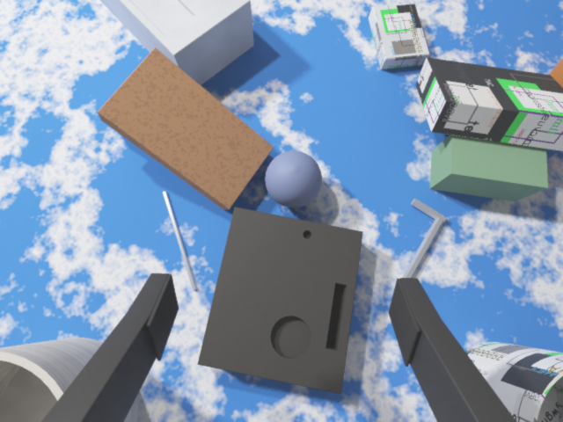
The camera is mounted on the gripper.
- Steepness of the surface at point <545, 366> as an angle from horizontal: 90 deg
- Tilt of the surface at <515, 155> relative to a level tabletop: 0 deg
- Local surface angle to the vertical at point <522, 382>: 0 deg
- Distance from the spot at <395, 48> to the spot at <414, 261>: 0.18 m
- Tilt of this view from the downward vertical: 15 deg
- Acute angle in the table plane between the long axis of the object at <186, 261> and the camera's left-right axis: 69 deg
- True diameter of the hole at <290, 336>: 0.03 m
